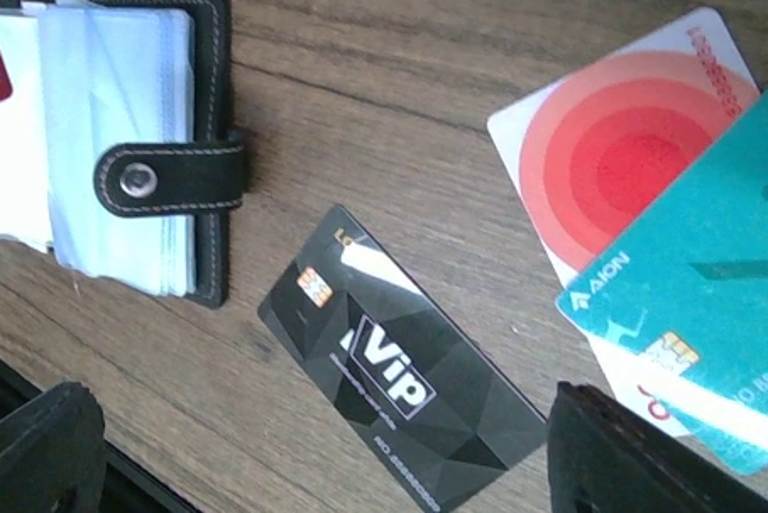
Operator: In comparison to the teal card at x=743, y=288, how is the card holder at x=65, y=143 placed relative to the camera: farther or closer?
Robot: Farther
Operator: Against the black VIP card at x=394, y=380, is the teal card at x=743, y=288 positioned right or left in this shot?
Robot: Right
Operator: Which is it in the photo: is the card holder at x=65, y=143 to the left or to the right of the red circle at x=625, y=143?
Robot: Left
Operator: To drag the teal card at x=743, y=288 across to the red circle at x=625, y=143, does it go up or down in the image?
Robot: Up
